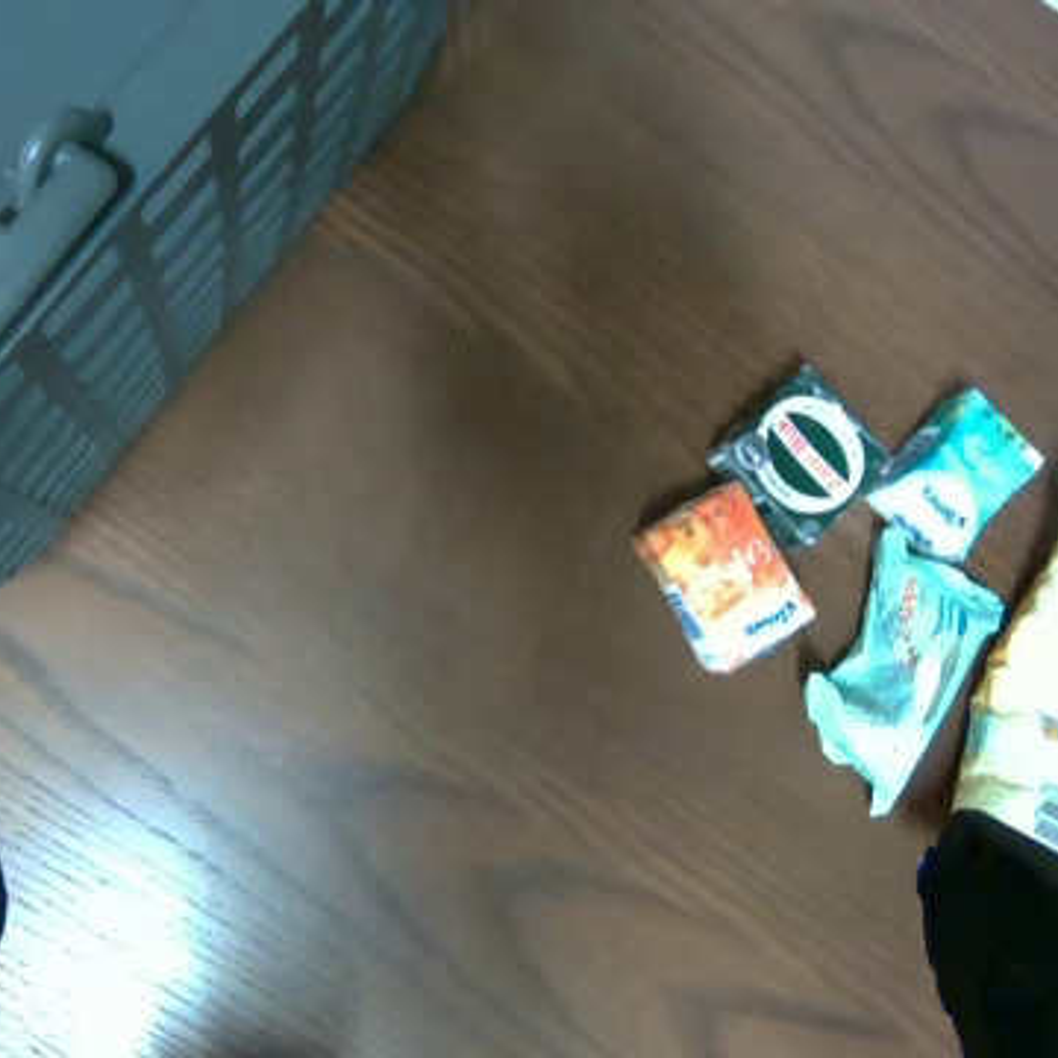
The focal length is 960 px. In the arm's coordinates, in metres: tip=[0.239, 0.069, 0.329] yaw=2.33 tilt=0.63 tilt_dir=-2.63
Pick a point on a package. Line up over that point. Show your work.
Package: pixel (712, 556)
Where the gripper would land: (319, 715)
Error right in the picture ≈ 0.171 m
Error up in the picture ≈ 0.072 m
Picture right, in the arm's axes = (cos(yaw), sin(yaw)) = (cos(2.33), sin(2.33)) = (-0.688, 0.725)
Picture up, in the arm's axes = (-sin(yaw), cos(yaw)) = (-0.725, -0.688)
Move = error right × picture right + error up × picture up = 0.171 × (-0.688, 0.725) + 0.072 × (-0.725, -0.688) = (-0.170, 0.074) m
Target = tip + move = (0.239, 0.069) + (-0.170, 0.074) = (0.069, 0.143) m
Distance to move = √((-0.170)² + 0.074²) = 0.185 m
Lined up already (within 0.02 m)? 0.185 ≥ 0.02, so no
